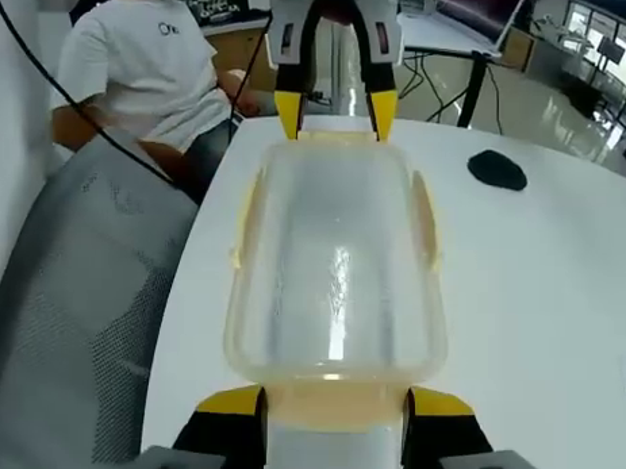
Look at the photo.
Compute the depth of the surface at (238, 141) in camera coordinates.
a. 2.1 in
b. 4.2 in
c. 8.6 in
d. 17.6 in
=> d. 17.6 in
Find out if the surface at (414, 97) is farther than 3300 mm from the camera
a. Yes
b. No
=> b. No
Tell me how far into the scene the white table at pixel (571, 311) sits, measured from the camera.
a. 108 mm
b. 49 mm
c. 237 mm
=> c. 237 mm
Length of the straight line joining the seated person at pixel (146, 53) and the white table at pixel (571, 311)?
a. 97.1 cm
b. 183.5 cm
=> a. 97.1 cm
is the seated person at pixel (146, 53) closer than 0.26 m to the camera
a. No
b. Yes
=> a. No
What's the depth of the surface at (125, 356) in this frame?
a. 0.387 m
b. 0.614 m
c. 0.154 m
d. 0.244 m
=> d. 0.244 m
